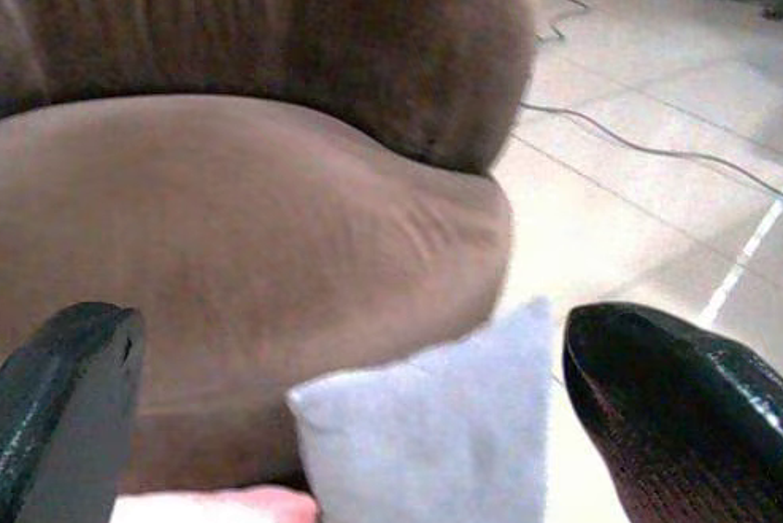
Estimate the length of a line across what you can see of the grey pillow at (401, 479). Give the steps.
Physical size ≈ 20.0 cm
Opposite edges: (310, 479), (543, 479)
Size in pixels = 543 - 310 = 233 px
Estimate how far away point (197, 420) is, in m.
0.52
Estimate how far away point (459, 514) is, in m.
0.51
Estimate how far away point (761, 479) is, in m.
0.06
